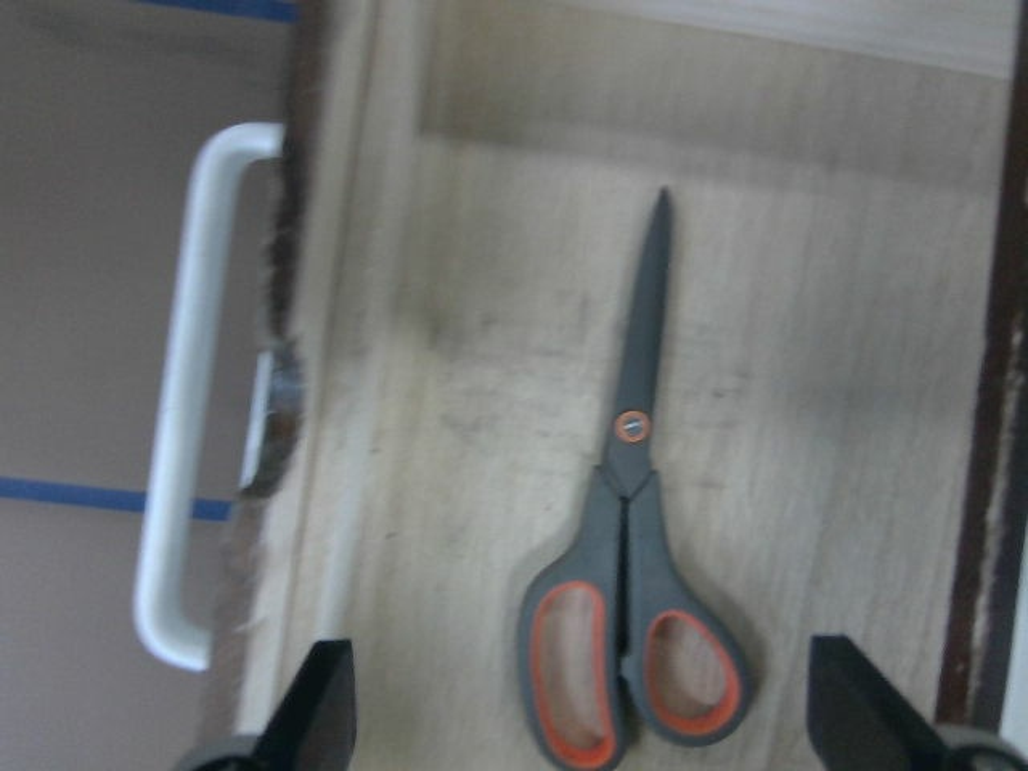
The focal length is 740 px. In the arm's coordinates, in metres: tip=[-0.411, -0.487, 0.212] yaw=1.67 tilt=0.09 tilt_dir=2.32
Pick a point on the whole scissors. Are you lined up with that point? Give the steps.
Whole scissors: pixel (615, 582)
Spot straight below the gripper: (534, 538)
Gap right in the picture ~ 0.027 m
Gap up in the picture ~ -0.013 m
Picture right, in the arm's axes = (cos(yaw), sin(yaw)) = (cos(1.67), sin(1.67)) = (-0.099, 0.995)
Picture up, in the arm's axes = (-sin(yaw), cos(yaw)) = (-0.995, -0.099)
Move = gap right * picture right + gap up * picture up = 0.027 * (-0.099, 0.995) + (-0.013) * (-0.995, -0.099) = (0.010, 0.028) m
Target = tip + move = (-0.411, -0.487) + (0.010, 0.028) = (-0.401, -0.459) m
Length of the move = sqrt(0.010**2 + 0.028**2) = 0.030 m
Lined up (within 0.02 m)? 0.030 >= 0.02, so no
